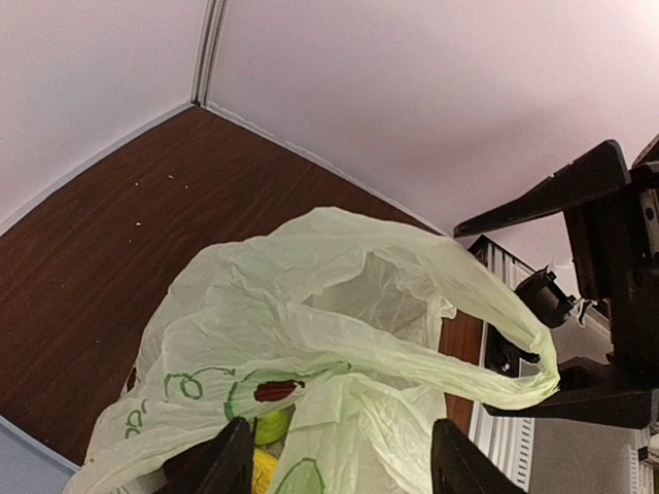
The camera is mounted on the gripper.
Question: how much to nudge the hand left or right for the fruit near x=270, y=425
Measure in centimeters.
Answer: left by 6.6

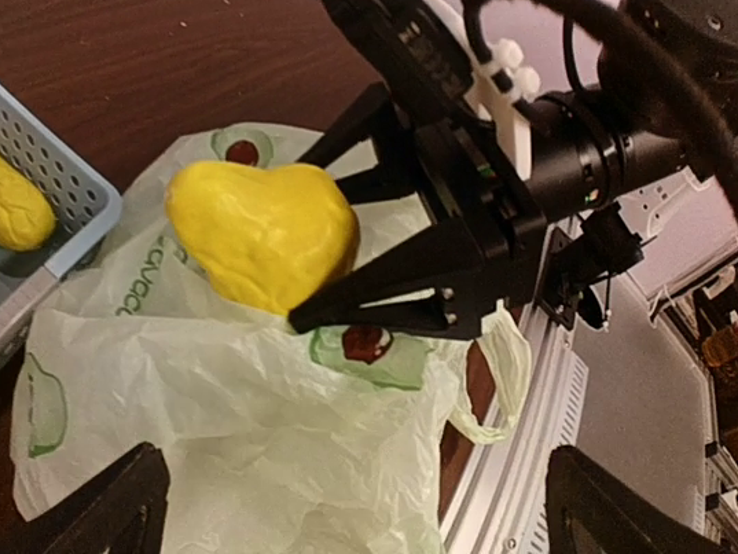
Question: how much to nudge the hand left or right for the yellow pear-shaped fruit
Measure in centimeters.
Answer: left by 3.4

